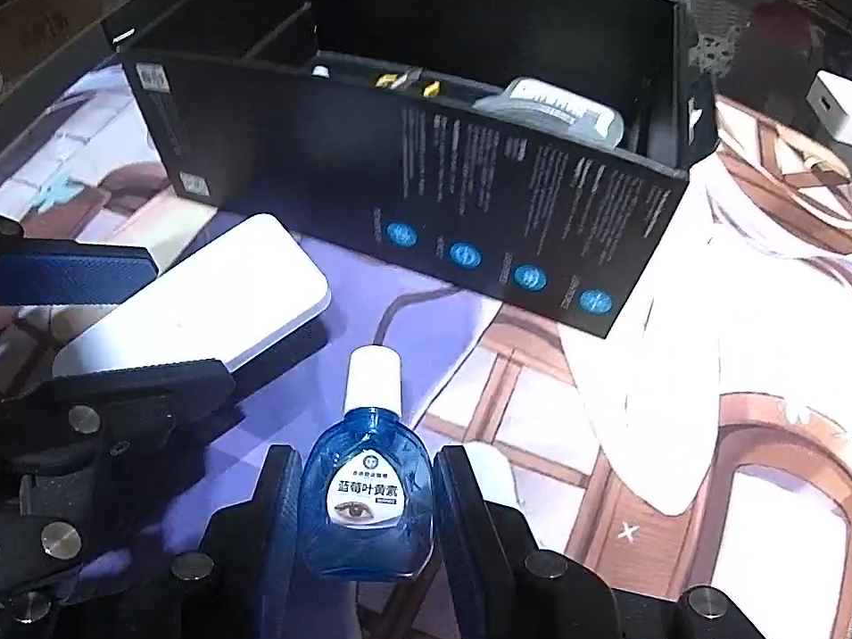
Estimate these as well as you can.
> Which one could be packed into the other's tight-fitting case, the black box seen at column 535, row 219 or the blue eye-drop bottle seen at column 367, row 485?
the blue eye-drop bottle
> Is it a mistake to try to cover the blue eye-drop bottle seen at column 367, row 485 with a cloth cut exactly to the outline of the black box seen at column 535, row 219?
no
